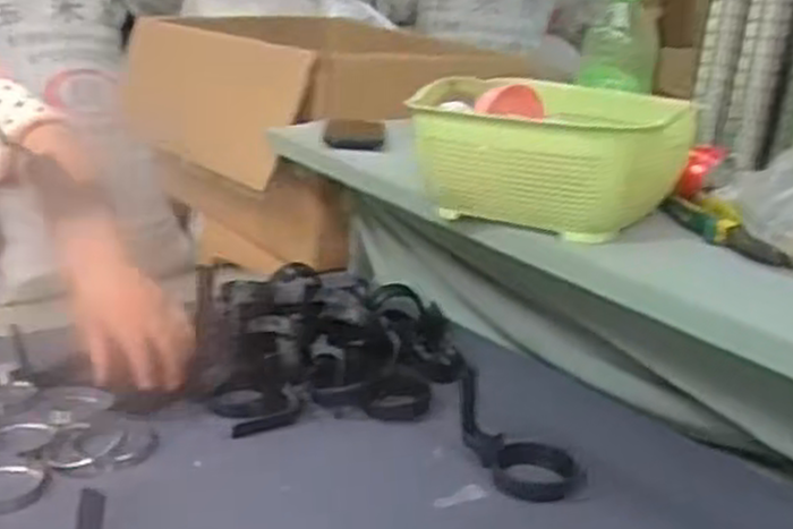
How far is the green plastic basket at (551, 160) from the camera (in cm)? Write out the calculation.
Opposite edges: (406, 105), (693, 144)
Real span ≈ 27.3 cm
Span in the image = √((693 − 406)² + (144 − 105)²) = 290 px
Focal length ≈ 890 px
Depth = focal length × real span / span in the image = 890 × 27.3 / 290 = 83.8 cm
